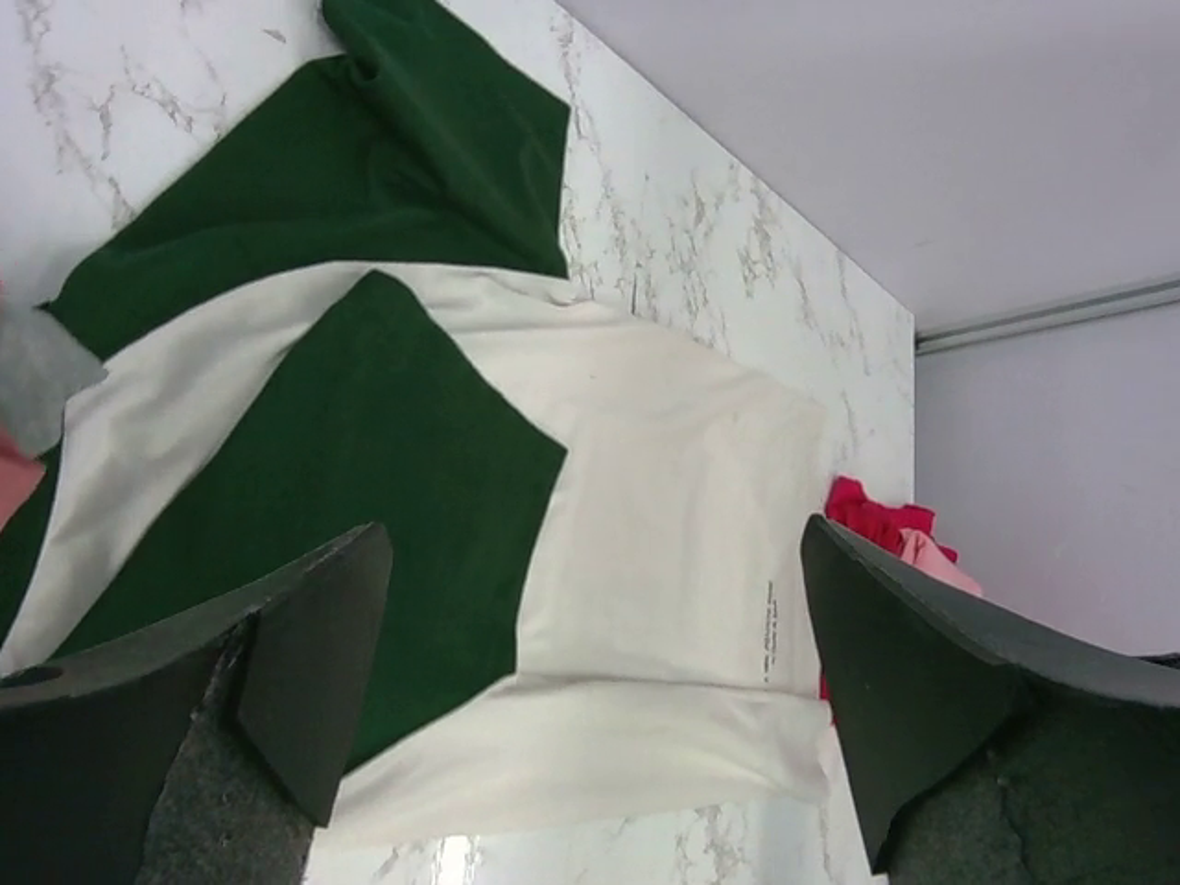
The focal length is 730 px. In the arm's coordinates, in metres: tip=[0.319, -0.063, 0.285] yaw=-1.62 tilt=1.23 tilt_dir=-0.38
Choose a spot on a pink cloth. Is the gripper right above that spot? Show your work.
Pink cloth: at (23, 471)
Going straight down, the gripper lands at: (209, 577)
Gap right in the picture ≈ -0.083 m
Gap up in the picture ≈ 0.027 m
Picture right, in the arm's axes = (cos(yaw), sin(yaw)) = (cos(-1.62), sin(-1.62)) = (-0.049, -0.999)
Picture up, in the arm's axes = (-sin(yaw), cos(yaw)) = (0.999, -0.049)
Move = gap right × picture right + gap up × picture up = -0.083 × (-0.049, -0.999) + 0.027 × (0.999, -0.049) = (0.031, 0.082) m
Target = tip + move = (0.319, -0.063) + (0.031, 0.082) = (0.350, 0.019) m
Length of the move = √(0.031² + 0.082²) = 0.088 m
Lined up (within 0.02 m)? 0.088 ≥ 0.02, so no
